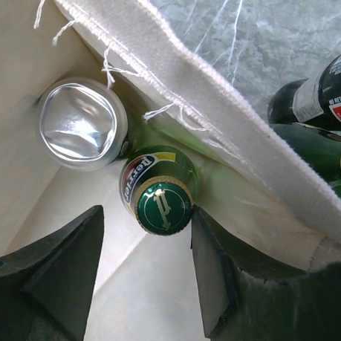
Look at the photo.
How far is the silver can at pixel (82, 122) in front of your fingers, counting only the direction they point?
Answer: roughly 0.049 metres
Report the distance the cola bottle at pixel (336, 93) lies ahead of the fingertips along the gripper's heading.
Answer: roughly 0.090 metres
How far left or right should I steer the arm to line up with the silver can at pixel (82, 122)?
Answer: 0.037 metres left
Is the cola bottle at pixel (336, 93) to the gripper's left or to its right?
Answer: right
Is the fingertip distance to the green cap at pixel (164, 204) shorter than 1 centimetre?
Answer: no
